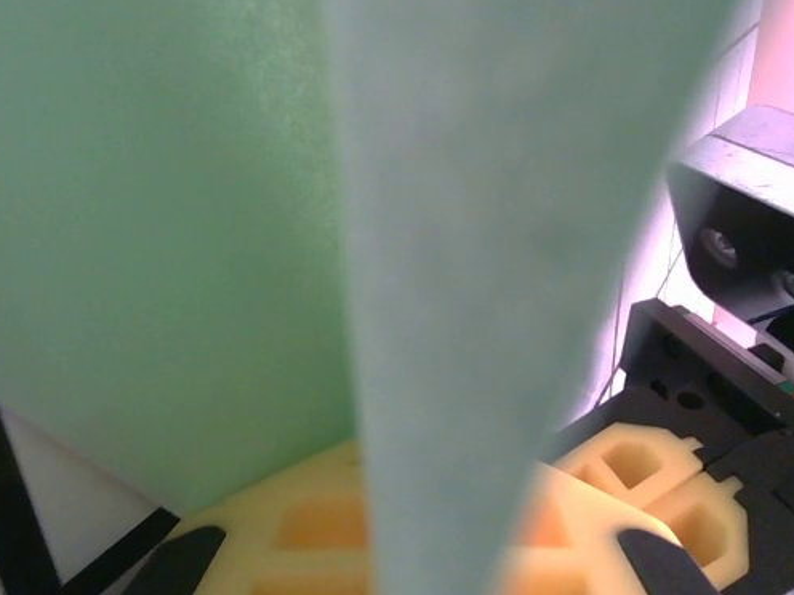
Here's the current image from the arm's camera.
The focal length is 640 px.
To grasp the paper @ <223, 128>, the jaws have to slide left.
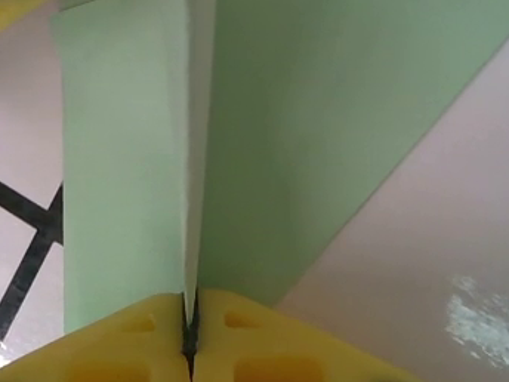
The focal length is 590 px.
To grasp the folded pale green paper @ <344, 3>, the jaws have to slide right.
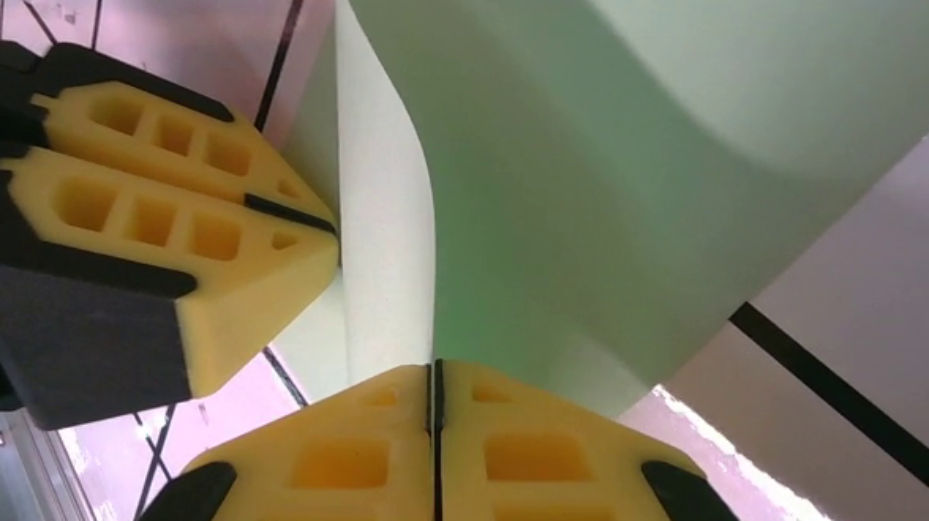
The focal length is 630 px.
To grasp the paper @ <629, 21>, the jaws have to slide right.
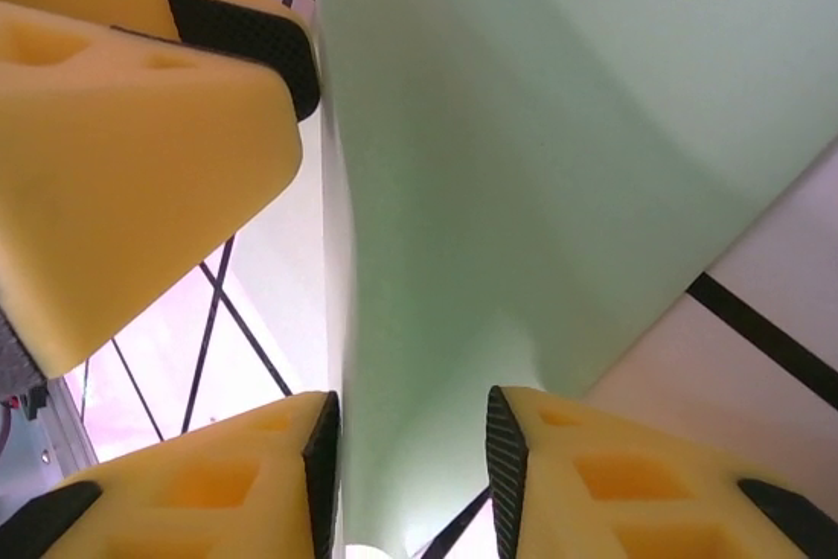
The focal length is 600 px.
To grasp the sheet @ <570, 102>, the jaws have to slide right.
